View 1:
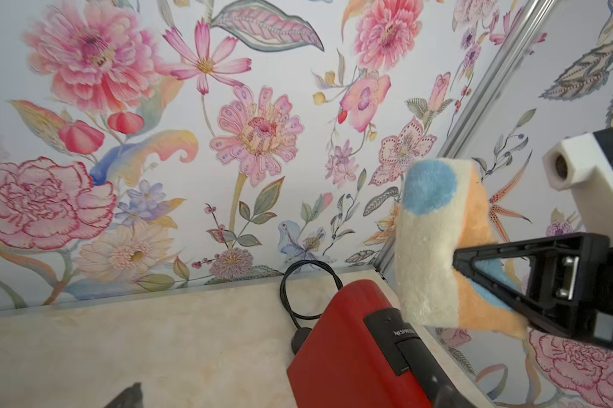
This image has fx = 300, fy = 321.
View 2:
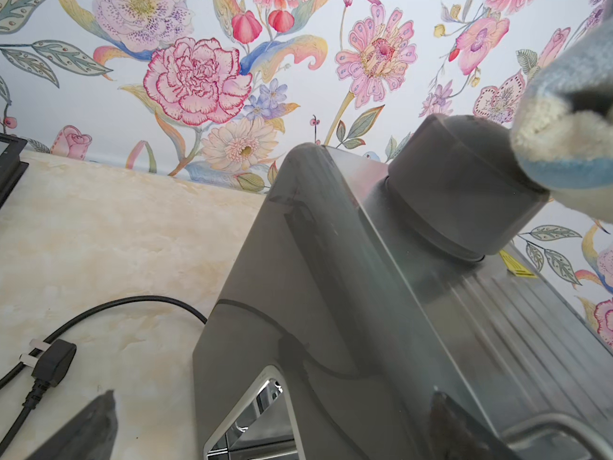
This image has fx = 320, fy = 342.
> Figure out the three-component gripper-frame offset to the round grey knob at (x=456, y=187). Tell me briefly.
It's 85 millimeters right, 39 millimeters up and 78 millimeters forward.
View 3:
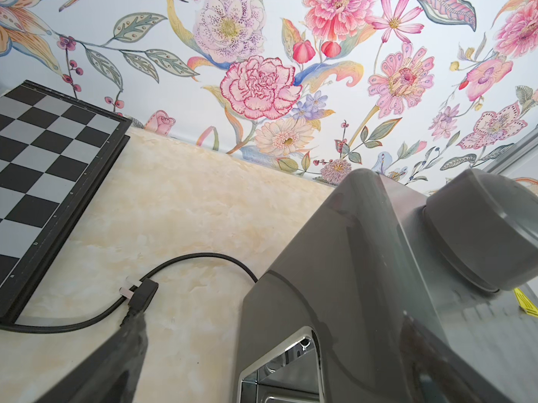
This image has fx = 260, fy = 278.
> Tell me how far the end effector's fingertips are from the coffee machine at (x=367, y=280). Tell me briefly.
Something like 73 millimeters.
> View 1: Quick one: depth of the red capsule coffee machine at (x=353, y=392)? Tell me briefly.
Looks like 353 millimeters.
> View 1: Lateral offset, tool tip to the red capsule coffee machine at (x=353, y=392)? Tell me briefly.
My estimate is 74 millimeters right.
